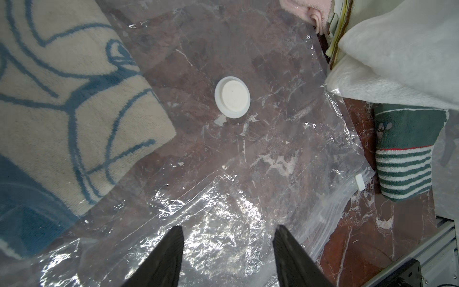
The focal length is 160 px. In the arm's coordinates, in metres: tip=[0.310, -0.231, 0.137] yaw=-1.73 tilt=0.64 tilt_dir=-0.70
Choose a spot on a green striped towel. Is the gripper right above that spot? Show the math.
Green striped towel: pixel (408, 126)
Where the gripper would land: (194, 190)
Gap right in the image ≈ 0.398 m
Gap up in the image ≈ 0.092 m
Image right, in the arm's axes = (cos(yaw), sin(yaw)) = (cos(-1.73), sin(-1.73)) = (-0.159, -0.987)
Image up, in the arm's axes = (-sin(yaw), cos(yaw)) = (0.987, -0.159)
Move = gap right × image right + gap up × image up = 0.398 × (-0.159, -0.987) + 0.092 × (0.987, -0.159) = (0.028, -0.407) m
Target = tip + move = (0.310, -0.231) + (0.028, -0.407) = (0.338, -0.638) m
Distance to move = √(0.028² + (-0.407)²) = 0.408 m
Lined up (within 0.02 m)? 0.408 ≥ 0.02, so no
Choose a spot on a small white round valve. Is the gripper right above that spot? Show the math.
Small white round valve: pixel (232, 90)
Where the gripper would land: (194, 190)
Gap right in the image ≈ 0.045 m
Gap up in the image ≈ 0.124 m
Image right, in the arm's axes = (cos(yaw), sin(yaw)) = (cos(-1.73), sin(-1.73)) = (-0.159, -0.987)
Image up, in the arm's axes = (-sin(yaw), cos(yaw)) = (0.987, -0.159)
Move = gap right × image right + gap up × image up = 0.045 × (-0.159, -0.987) + 0.124 × (0.987, -0.159) = (0.115, -0.064) m
Target = tip + move = (0.310, -0.231) + (0.115, -0.064) = (0.425, -0.295) m
Distance to move = √(0.115² + (-0.064)²) = 0.132 m
Lined up (within 0.02 m)? 0.132 ≥ 0.02, so no
